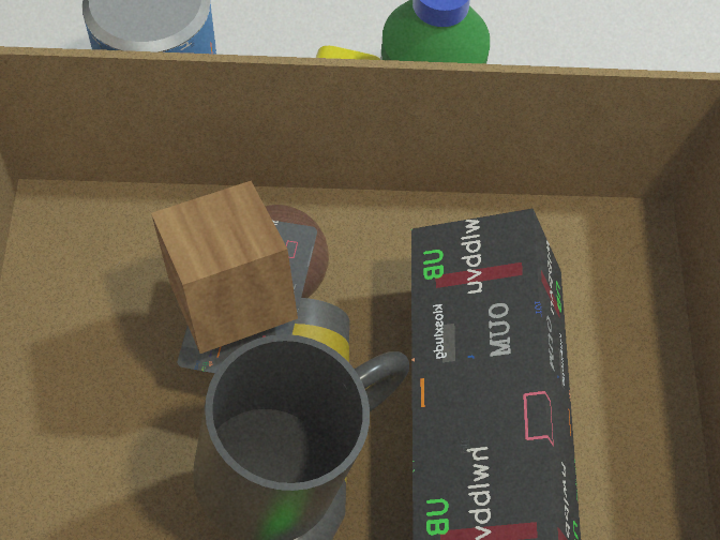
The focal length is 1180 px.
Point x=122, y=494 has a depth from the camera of 61.5 centimetres.
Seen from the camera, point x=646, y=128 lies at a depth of 64.7 centimetres.
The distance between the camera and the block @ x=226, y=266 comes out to 54.1 centimetres.
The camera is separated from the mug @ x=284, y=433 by 57.0 centimetres.
